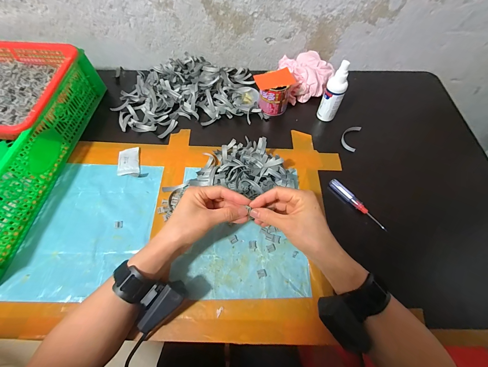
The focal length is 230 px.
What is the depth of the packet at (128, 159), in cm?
46.1
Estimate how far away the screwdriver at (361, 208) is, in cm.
41.4
